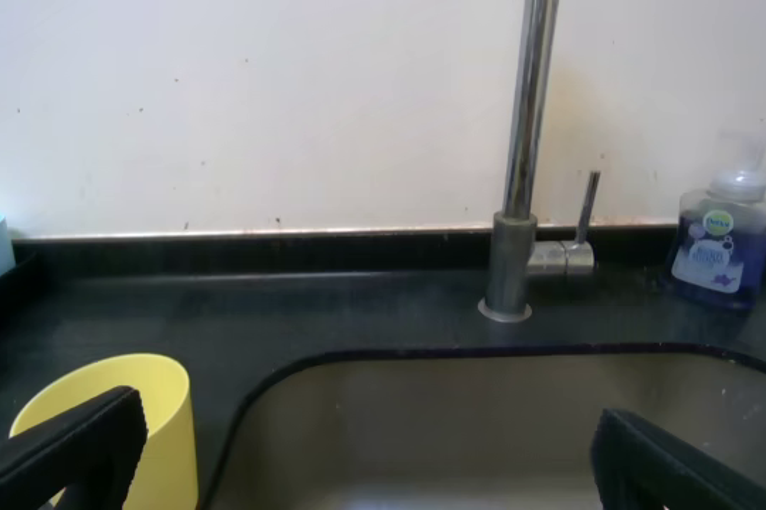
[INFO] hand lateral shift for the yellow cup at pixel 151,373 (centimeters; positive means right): -12.2
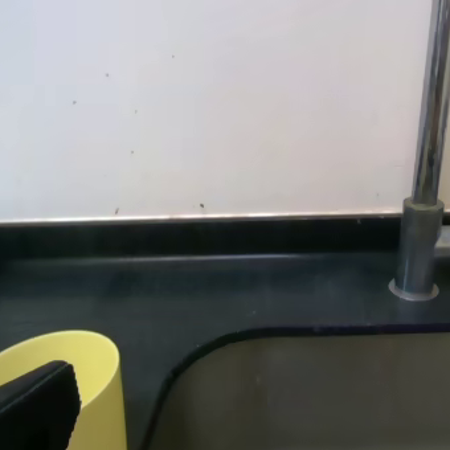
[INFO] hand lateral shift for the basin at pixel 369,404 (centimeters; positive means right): +6.2
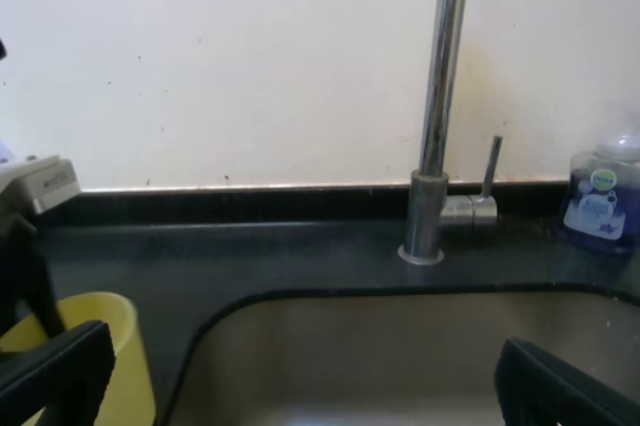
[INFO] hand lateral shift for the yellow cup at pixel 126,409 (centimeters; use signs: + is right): -9.7
